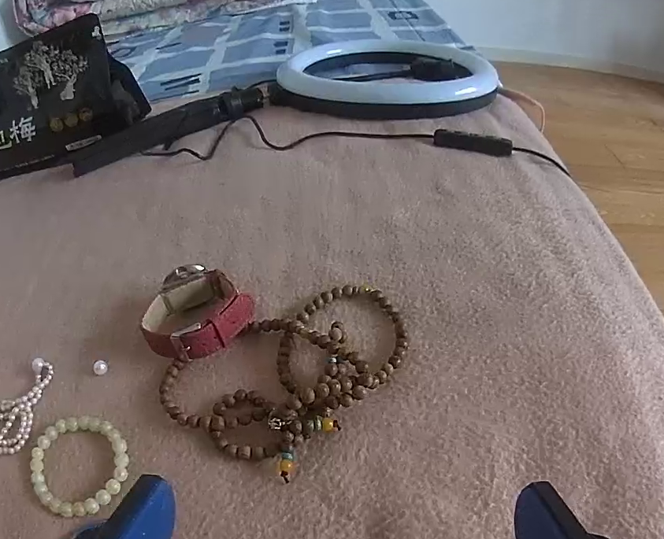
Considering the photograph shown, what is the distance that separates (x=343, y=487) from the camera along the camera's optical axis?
19.7 cm

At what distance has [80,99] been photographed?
1.422ft

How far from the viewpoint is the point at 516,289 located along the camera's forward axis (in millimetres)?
276

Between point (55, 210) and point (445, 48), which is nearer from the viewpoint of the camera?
point (55, 210)

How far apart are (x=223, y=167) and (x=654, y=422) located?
0.377 meters

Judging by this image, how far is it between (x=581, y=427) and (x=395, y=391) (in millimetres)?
97

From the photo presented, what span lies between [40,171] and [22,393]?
1.089 ft

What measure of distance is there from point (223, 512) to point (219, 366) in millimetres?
83

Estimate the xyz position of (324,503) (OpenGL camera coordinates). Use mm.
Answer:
(-3, -101, -192)

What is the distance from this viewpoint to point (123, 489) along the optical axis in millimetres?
202

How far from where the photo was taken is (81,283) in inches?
12.53

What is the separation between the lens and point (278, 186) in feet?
1.251

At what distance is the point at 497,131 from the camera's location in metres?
0.438

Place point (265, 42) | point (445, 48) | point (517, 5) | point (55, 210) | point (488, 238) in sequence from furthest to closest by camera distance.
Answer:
point (517, 5) → point (265, 42) → point (445, 48) → point (55, 210) → point (488, 238)

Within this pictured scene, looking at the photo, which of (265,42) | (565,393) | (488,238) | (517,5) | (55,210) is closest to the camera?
(565,393)

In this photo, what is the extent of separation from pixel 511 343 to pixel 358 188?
17.6 centimetres

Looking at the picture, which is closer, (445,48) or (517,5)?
(445,48)

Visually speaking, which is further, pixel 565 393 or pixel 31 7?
pixel 31 7

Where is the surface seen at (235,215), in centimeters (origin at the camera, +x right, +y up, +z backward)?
(-7.1, 4.1, -35.6)

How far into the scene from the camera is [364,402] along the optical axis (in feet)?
0.752

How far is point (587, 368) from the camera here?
23.1 centimetres

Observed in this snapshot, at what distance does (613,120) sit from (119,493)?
1.482 m

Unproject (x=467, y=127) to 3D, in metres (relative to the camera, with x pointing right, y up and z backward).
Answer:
(0.127, 0.139, -0.440)
